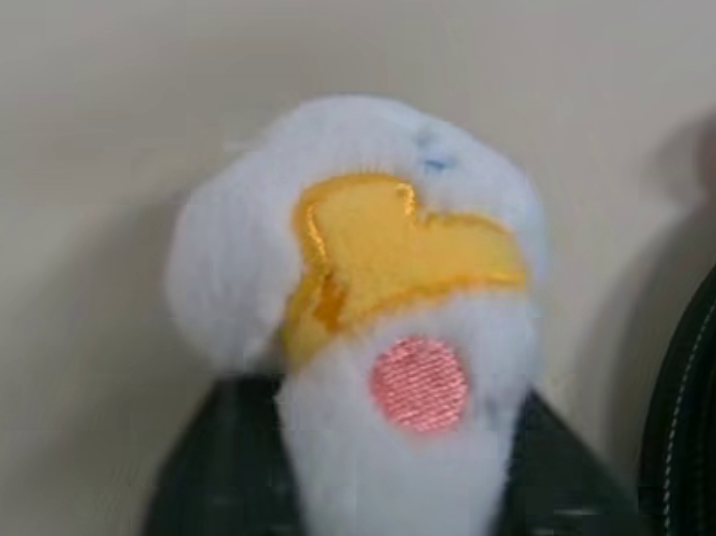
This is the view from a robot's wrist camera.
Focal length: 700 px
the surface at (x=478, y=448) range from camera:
2.5 inches
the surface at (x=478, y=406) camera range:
2.5 inches
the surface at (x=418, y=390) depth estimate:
2.5 inches
